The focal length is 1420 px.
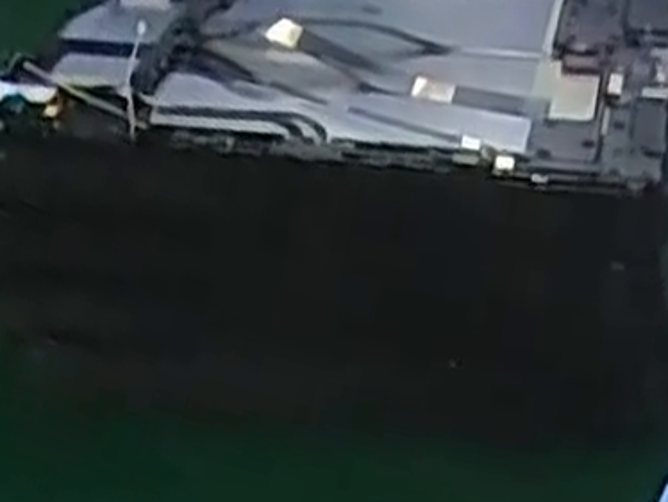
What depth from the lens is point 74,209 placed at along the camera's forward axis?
499 mm

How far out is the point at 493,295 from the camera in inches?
19.23

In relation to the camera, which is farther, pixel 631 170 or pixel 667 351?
pixel 667 351

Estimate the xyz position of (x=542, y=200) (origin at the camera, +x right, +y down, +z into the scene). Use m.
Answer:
(0.066, -0.016, 0.452)

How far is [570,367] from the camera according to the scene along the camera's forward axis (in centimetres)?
50.6

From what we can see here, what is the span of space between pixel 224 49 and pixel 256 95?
0.088 feet

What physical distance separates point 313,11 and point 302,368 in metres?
0.136

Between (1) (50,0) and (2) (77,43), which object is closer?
(2) (77,43)

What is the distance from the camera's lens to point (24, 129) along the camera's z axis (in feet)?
1.625

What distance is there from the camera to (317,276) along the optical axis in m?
0.496

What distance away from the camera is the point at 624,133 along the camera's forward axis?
467 millimetres

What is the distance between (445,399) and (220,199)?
4.58 inches

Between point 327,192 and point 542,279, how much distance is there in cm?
7.8

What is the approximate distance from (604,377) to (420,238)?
91 millimetres

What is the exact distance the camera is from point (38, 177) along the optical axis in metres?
0.495

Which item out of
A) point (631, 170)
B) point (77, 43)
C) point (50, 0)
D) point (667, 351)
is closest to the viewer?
point (631, 170)

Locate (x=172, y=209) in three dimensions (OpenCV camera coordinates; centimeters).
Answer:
(-5.6, -1.4, 49.0)

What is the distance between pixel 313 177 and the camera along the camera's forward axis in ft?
1.541

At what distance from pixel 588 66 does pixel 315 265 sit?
120 millimetres

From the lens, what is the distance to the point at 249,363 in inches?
20.81

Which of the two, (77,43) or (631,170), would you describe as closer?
(631,170)

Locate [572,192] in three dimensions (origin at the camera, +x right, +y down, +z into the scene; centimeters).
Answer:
(7.5, -1.9, 44.8)

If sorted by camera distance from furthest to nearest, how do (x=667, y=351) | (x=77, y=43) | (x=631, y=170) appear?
(x=77, y=43) → (x=667, y=351) → (x=631, y=170)
